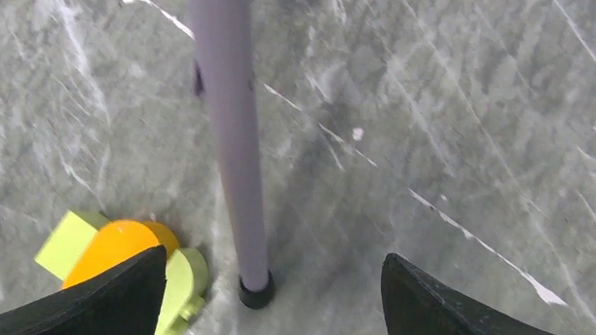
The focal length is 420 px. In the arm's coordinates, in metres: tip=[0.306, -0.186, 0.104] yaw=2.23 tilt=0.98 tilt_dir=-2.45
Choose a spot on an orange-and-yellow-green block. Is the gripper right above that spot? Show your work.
Orange-and-yellow-green block: at (86, 248)
Spot straight below the gripper: (287, 255)
Gap right in the image ≈ -0.100 m
Gap up in the image ≈ 0.003 m
Image right, in the arm's axes = (cos(yaw), sin(yaw)) = (cos(2.23), sin(2.23)) = (-0.612, 0.790)
Image up, in the arm's axes = (-sin(yaw), cos(yaw)) = (-0.790, -0.612)
Move = gap right * image right + gap up * image up = -0.100 * (-0.612, 0.790) + 0.003 * (-0.790, -0.612) = (0.059, -0.081) m
Target = tip + move = (0.306, -0.186) + (0.059, -0.081) = (0.365, -0.267) m
Distance to move = sqrt(0.059^2 + (-0.081)^2) = 0.100 m
Lined up (within 0.02 m)? 0.100 >= 0.02, so no
